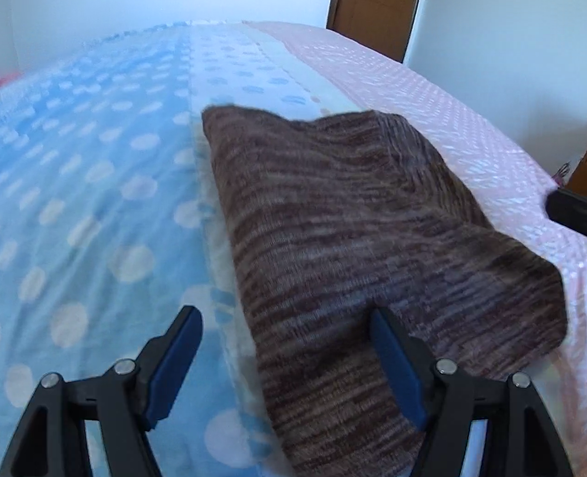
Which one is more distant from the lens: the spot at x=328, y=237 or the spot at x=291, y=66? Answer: The spot at x=291, y=66.
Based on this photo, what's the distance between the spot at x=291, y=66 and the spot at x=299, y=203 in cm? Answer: 42.8 centimetres.
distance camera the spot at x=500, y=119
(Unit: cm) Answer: 155.0 centimetres.
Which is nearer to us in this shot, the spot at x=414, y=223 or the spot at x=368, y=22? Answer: The spot at x=414, y=223.
